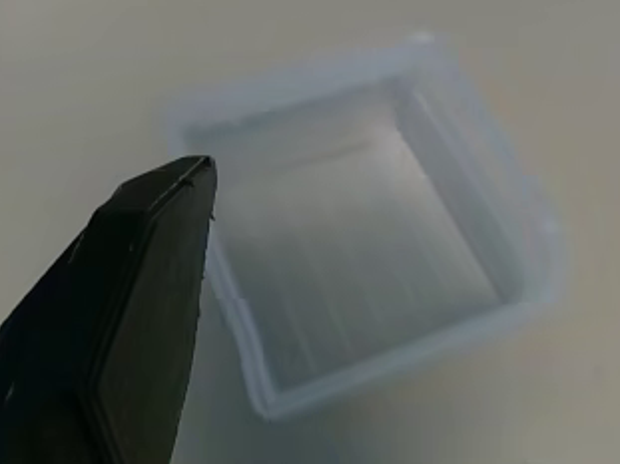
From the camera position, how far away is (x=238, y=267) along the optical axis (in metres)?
0.28

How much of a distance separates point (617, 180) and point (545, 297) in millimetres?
65

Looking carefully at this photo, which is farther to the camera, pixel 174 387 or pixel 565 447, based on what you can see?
pixel 565 447

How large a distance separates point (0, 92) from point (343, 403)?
0.19m

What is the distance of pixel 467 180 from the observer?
29.4 centimetres

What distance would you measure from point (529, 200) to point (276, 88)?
112 mm

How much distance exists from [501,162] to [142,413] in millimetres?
224

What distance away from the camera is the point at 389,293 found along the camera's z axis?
27.0cm

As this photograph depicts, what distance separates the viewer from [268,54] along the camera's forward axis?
0.33 metres

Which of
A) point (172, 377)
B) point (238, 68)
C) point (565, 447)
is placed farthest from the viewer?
point (238, 68)

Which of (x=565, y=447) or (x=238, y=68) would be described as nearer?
(x=565, y=447)

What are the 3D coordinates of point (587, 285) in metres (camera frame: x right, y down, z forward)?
(0.097, 0.019, 0.272)

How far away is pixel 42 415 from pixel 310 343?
0.600 feet

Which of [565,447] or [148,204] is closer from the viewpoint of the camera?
[148,204]

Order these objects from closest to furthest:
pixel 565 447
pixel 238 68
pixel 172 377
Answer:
1. pixel 172 377
2. pixel 565 447
3. pixel 238 68

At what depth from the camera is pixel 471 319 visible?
0.864ft

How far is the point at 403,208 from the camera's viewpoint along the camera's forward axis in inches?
11.43

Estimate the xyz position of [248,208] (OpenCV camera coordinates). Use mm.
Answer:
(-22, -9, 288)

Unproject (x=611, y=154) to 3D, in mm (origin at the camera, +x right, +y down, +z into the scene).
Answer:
(121, -31, 305)

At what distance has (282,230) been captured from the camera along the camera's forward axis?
0.28m

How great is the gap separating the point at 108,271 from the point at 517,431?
18.2 cm

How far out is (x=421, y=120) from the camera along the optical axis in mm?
304

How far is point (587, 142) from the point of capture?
0.31m
